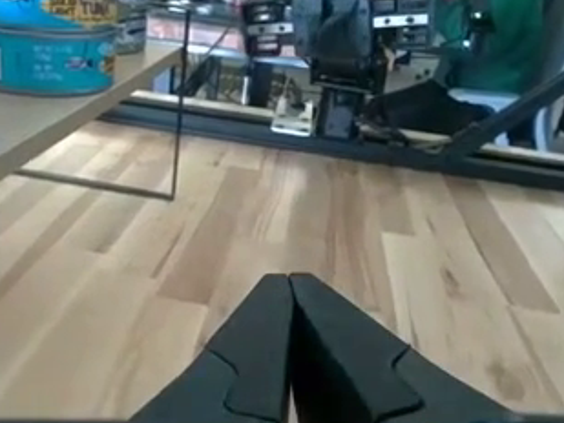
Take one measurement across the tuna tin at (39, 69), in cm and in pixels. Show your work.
Physical size: about 3.2 cm
Edges: (39, 93), (41, 33)
Size in the image = sqrt((41 - 39)^2 + (93 - 33)^2) = 60 px
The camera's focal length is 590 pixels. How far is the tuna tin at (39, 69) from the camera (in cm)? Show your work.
Depth = focal length * physical size / size in the image = 590 * 3.2 / 60 = 31.5 cm
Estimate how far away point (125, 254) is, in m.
0.467
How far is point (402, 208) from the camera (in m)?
0.617
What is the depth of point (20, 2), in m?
0.304
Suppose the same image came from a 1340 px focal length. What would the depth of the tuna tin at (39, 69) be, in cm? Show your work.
Depth = focal length * physical size / size in the image = 1340 * 3.2 / 60 = 71.5 cm
